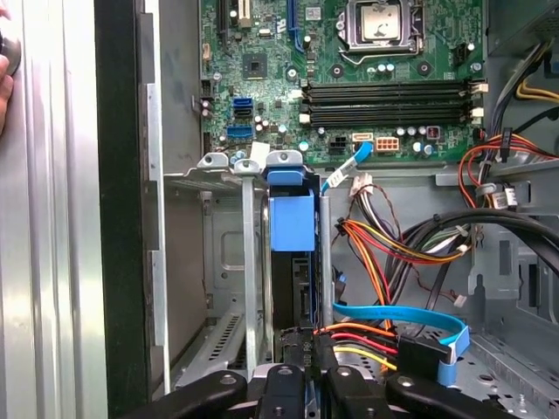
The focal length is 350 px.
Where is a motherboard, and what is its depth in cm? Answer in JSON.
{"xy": [317, 78], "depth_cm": 30.5}
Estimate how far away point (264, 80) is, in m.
0.307
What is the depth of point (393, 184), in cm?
31.3
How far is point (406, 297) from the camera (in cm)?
31.9
